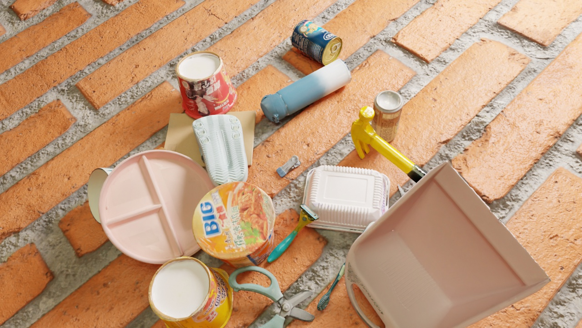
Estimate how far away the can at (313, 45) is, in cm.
104.5
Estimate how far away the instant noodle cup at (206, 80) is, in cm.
98.1
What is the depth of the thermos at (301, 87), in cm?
97.5
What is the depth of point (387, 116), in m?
0.85
